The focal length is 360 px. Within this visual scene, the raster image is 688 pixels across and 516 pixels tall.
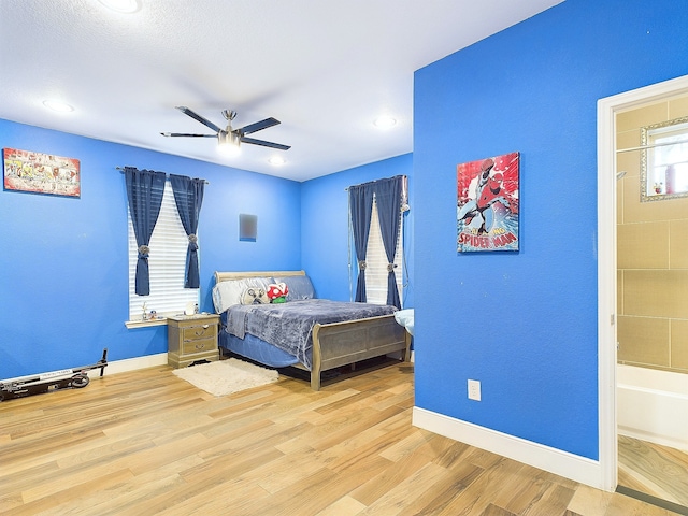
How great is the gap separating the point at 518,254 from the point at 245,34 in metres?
2.18

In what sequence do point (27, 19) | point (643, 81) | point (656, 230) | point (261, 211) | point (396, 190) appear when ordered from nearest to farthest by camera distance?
point (643, 81)
point (27, 19)
point (656, 230)
point (396, 190)
point (261, 211)

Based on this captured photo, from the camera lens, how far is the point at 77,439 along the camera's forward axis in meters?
2.56

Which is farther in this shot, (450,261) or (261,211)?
(261,211)

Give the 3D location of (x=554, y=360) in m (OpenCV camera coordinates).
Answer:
(1.20, 0.59, 2.06)

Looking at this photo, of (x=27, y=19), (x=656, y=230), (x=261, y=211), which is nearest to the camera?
(x=27, y=19)

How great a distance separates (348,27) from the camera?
2.20 meters

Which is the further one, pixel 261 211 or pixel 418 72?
pixel 261 211

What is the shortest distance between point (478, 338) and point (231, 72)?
8.53 ft

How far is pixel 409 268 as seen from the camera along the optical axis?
15.0 feet

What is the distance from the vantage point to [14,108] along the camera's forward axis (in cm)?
325

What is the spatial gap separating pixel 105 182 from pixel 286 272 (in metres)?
2.70

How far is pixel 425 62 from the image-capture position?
260 centimetres

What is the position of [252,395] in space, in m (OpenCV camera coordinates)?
(-0.87, 1.30, 3.43)

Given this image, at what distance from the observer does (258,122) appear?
11.1ft

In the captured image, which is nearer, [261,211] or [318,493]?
[318,493]

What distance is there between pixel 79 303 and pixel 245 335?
180cm

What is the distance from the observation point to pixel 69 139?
3.89 metres

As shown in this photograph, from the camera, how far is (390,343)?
430 centimetres

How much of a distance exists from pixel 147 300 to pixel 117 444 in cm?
229

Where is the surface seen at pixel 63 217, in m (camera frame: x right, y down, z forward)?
(-2.98, -0.43, 3.85)

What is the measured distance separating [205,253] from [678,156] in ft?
16.5

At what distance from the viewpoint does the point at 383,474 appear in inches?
82.2
